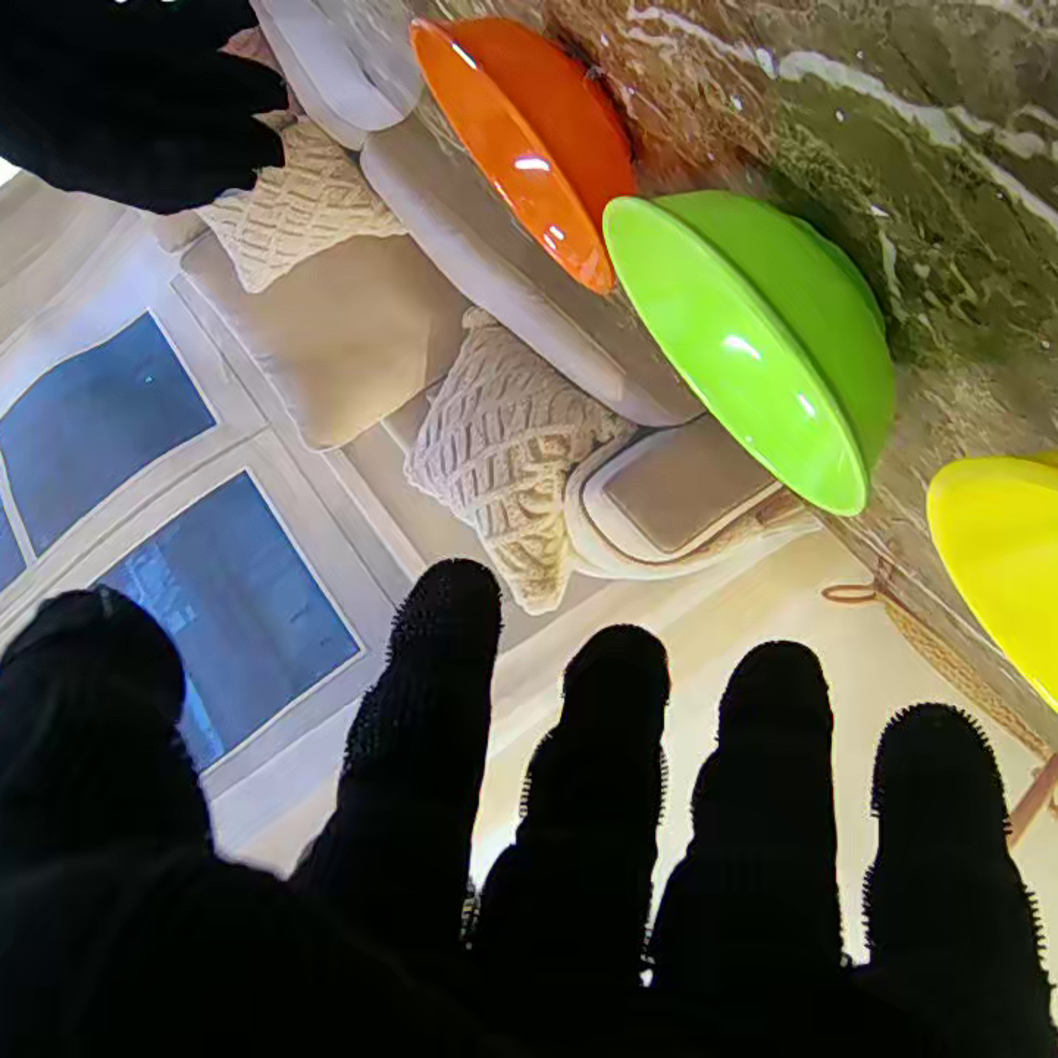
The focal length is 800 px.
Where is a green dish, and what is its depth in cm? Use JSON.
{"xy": [756, 303], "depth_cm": 24.5}
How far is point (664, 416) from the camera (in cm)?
64.6
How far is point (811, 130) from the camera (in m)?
0.241
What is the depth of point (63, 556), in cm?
73.9
